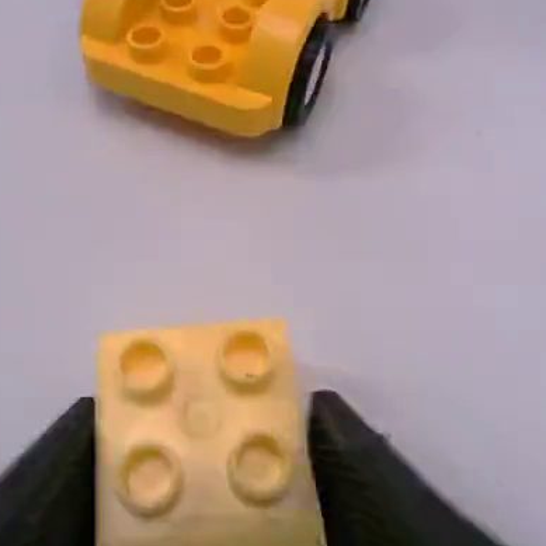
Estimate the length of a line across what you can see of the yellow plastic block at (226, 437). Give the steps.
Physical size ≈ 3.2 cm
Opposite edges: (97, 437), (305, 437)
Size in pixels = 305 - 97 = 208 px
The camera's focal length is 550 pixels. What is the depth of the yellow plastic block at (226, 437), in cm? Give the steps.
Distance from the camera = focal length * physical size / size in pixels = 550 * 3.2 / 208 = 8.5 cm
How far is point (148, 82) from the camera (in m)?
0.134
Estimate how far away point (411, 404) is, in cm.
10.8
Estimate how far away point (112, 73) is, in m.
0.137
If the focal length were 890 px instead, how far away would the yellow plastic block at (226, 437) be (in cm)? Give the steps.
Distance from the camera = focal length * physical size / size in pixels = 890 * 3.2 / 208 = 13.7 cm
